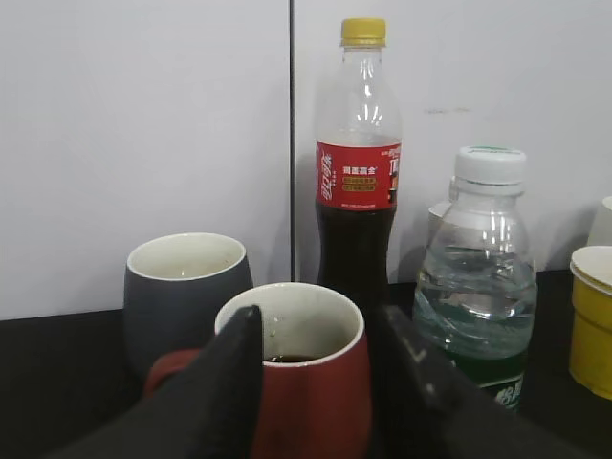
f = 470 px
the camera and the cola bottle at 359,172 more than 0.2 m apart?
yes
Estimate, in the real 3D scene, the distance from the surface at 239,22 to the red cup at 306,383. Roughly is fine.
0.29 m
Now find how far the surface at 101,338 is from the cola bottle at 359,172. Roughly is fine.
0.24 m
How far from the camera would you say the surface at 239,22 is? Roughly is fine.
0.38 m
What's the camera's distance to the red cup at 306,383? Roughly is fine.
0.20 m
